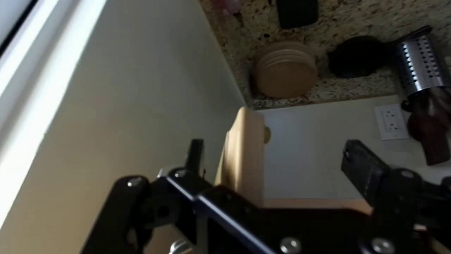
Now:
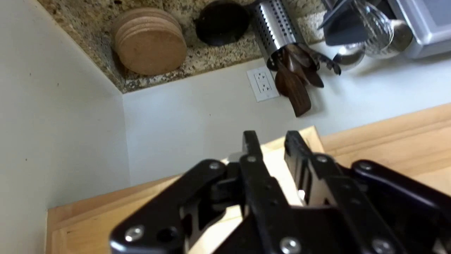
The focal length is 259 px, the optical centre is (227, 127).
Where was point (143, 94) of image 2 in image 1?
[268, 114]
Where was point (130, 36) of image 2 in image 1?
[271, 65]
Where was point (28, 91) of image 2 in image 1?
[204, 105]
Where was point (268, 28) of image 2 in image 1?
[410, 67]
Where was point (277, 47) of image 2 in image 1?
[418, 88]
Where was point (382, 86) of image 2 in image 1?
out of view
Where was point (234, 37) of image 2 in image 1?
[365, 71]
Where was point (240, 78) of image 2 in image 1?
[366, 113]
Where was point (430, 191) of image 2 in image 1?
on the gripper
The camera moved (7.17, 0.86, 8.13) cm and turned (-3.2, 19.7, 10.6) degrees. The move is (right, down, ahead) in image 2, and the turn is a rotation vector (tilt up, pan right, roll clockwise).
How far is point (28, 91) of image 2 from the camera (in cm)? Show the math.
In image 1: (204, 105)
Lens distortion: small
Corrected for the turn = (204, 105) rotated by (3.2, -19.7, -10.6) degrees = (102, 101)
Parallax in x = 102 - 28 = 74 px
Pixels from centre = 102 - 227 = -125 px
Depth = (focal length * move right - pixels from centre * move ahead) / parallax = (259 * 7.17 - (-125) * 8.13) / 74 = (1857.03 - (-1016.25)) / 74 = 2873.28 / 74 = 38.8 cm
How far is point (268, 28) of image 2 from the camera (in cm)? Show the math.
In image 1: (410, 67)
Lens distortion: small
Corrected for the turn = (410, 67) rotated by (3.2, -19.7, -10.6) degrees = (288, 41)
Parallax in x = 288 - 268 = 20 px
Pixels from centre = 288 - 227 = 61 px
Depth = (focal length * move right - pixels from centre * move ahead) / parallax = (259 * 7.17 - 61 * 8.13) / 20 = (1857.03 - 495.93) / 20 = 1361.1 / 20 = 68.1 cm
